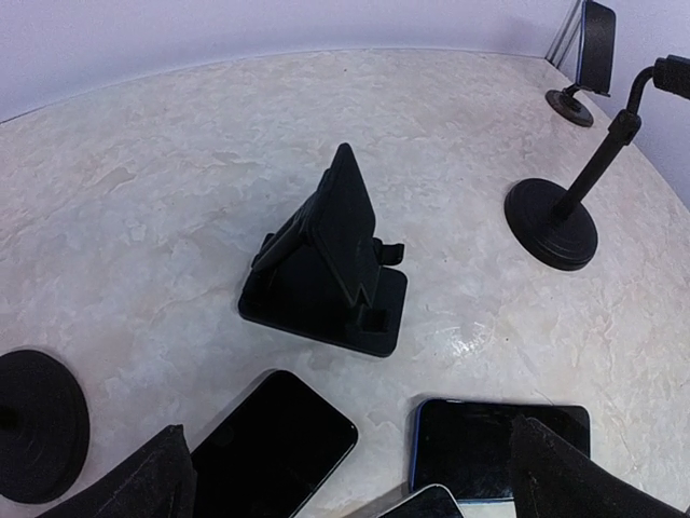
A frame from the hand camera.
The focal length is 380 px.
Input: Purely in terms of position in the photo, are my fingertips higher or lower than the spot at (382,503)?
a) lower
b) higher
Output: b
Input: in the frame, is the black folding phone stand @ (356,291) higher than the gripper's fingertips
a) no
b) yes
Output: b
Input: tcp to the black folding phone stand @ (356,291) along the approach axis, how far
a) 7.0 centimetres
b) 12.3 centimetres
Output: b
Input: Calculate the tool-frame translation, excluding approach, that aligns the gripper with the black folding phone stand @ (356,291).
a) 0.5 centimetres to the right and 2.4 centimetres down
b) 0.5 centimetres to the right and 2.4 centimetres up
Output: a
